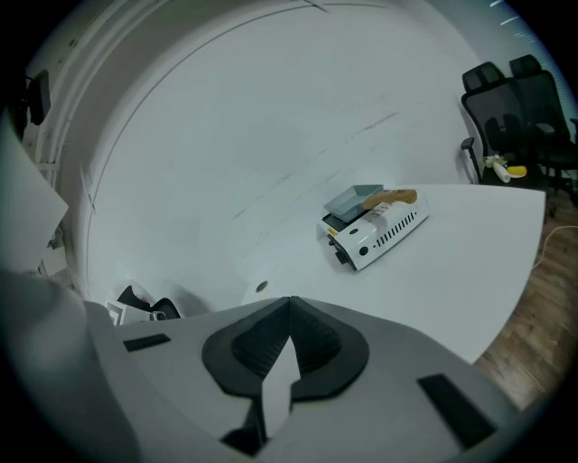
The straight-line distance between the spot at [274, 282] and the stove seen at [380, 231] is 43.7 centimeters.
The distance separating the spot at [392, 268] and the spot at [222, 295] is roughly 82.4 centimeters.
Comparing how far the spot at [293, 108] and the stove seen at [380, 231] are from the camera, the farther is the spot at [293, 108].
